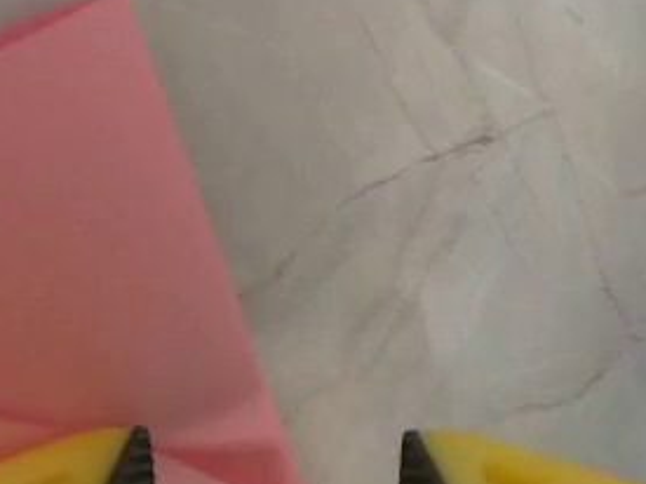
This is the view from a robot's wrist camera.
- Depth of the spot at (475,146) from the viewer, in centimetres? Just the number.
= 12.4
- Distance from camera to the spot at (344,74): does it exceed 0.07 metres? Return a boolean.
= true
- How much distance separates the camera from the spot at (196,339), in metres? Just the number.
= 0.103
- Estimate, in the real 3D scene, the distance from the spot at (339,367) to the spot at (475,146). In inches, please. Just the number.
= 1.3
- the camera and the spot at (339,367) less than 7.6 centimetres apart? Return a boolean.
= false
